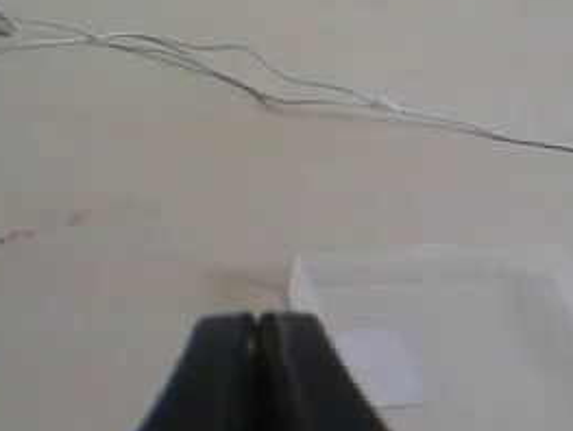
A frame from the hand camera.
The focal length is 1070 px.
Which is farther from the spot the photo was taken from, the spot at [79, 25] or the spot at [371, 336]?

spot at [79, 25]

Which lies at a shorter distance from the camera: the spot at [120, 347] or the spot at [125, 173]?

spot at [120, 347]

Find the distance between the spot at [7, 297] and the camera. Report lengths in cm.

35.7

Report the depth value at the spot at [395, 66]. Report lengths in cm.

51.7

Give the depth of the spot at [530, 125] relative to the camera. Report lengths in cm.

50.2

